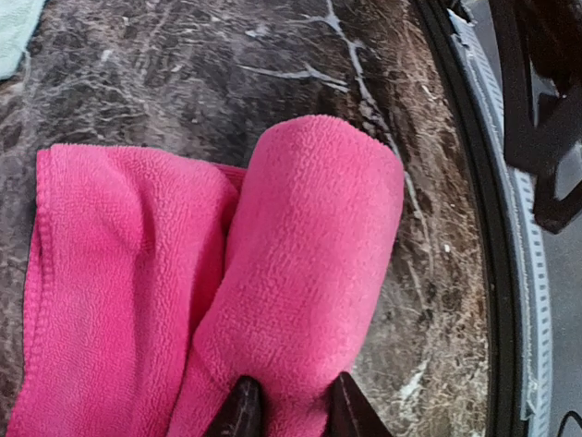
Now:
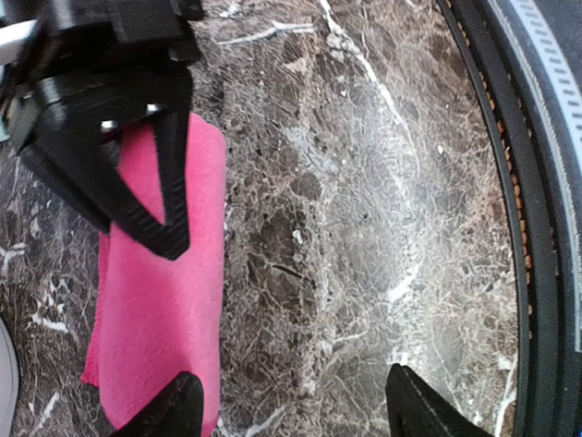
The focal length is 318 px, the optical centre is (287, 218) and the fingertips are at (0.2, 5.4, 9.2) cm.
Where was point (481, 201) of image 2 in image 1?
[471, 299]
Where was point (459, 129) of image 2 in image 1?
[460, 229]
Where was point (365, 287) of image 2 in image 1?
[384, 387]
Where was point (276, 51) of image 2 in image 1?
[310, 101]
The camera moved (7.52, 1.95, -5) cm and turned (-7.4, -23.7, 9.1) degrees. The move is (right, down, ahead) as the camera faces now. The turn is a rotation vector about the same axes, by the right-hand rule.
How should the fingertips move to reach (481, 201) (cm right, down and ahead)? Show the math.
Match in image 1: (471, 299)
Lens distortion: too large to triangulate
Depth: about 17.4 cm
Right of the camera: about 12.2 cm
Down from the camera: about -1.0 cm
From the fingertips = (right, down, depth) - fingertips = (12.2, -1.0, 17.4) - (0.2, 5.4, 9.2) = (12.0, -6.4, 8.2) cm
If I closed now, would that point be between the fingertips? no
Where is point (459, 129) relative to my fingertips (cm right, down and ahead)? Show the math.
Match in image 1: (460, 229)
Lens distortion: large, but it has little effect on this depth
Corrected for the turn = (460, 229) rotated by (7.4, 23.7, -9.1) degrees = (697, 129)
Disparity in x = 697 - 459 = 238 px
Pixels from centre = 697 - 287 = 410 px
Depth = (focal length * move right - pixels from centre * move ahead) / disparity = (318 * 7.52 - 410 * (-5)) / 238 = (2391.36 - (-2050)) / 238 = 4441.36 / 238 = 18.7 cm
Right of the camera: about 11.6 cm
Down from the camera: about -6.0 cm
From the fingertips = (right, down, depth) - fingertips = (11.6, -6.0, 18.7) - (0.2, 5.4, 9.2) = (11.4, -11.4, 9.5) cm
If I closed now, would that point be between the fingertips? no
